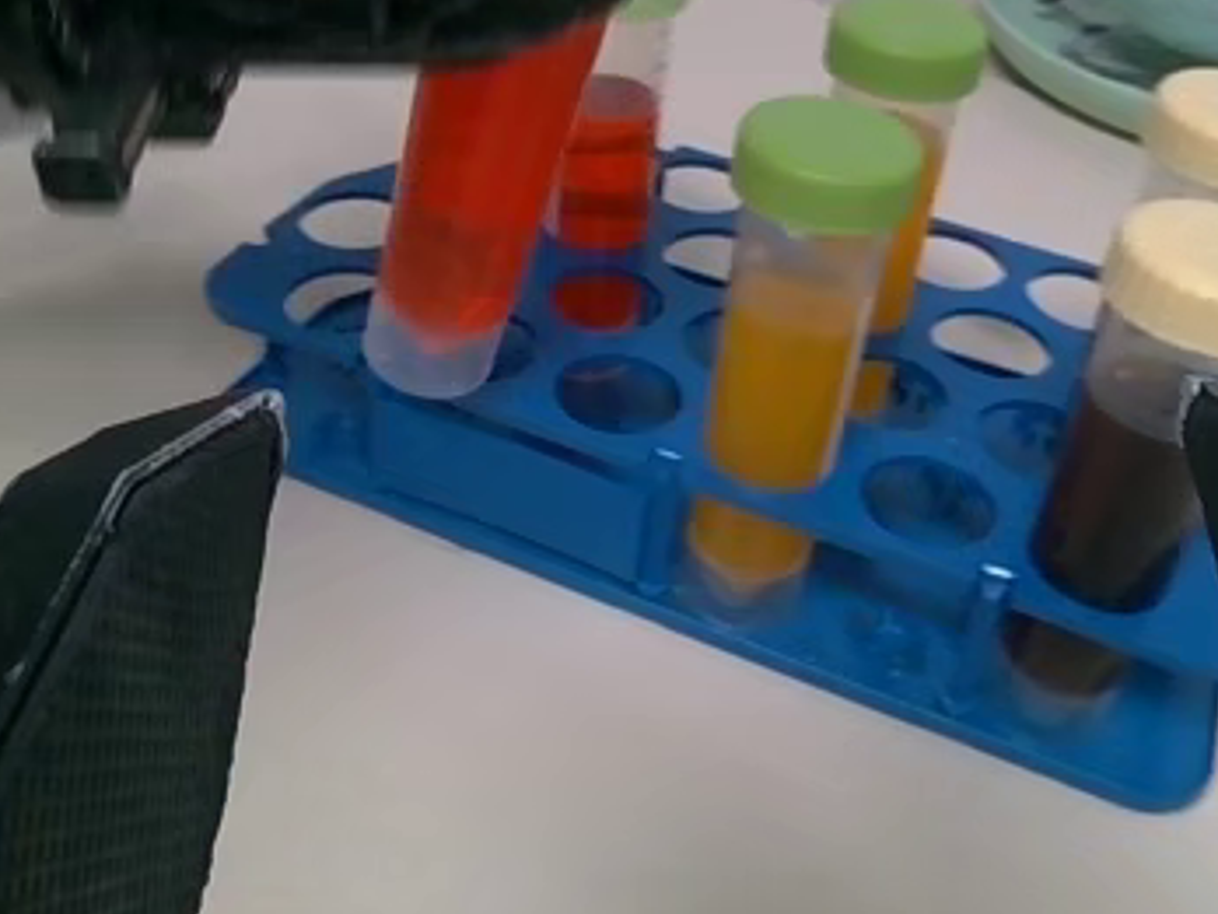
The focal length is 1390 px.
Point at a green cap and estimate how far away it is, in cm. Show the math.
Pixel: (834, 169)
Edge pixels: (736, 144), (916, 189)
Span in the image = sqrt((916 - 736)^2 + (189 - 144)^2) = 186 px
Real span ≈ 3.2 cm
Distance from the camera = focal length * real span / span in the image = 1390 * 3.2 / 186 = 23.9 cm
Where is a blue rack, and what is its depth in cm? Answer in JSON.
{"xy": [561, 474], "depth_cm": 29.1}
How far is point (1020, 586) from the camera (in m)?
0.261
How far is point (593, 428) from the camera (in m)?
0.300
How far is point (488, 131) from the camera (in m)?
0.247
